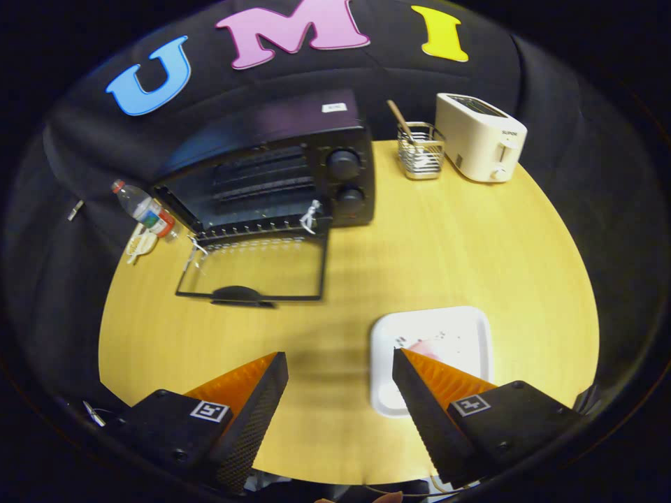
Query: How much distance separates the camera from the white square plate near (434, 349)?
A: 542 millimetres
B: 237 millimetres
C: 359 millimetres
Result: B
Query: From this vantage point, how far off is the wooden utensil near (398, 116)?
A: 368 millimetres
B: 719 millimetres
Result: A
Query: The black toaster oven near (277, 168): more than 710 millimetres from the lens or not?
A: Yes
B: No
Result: B
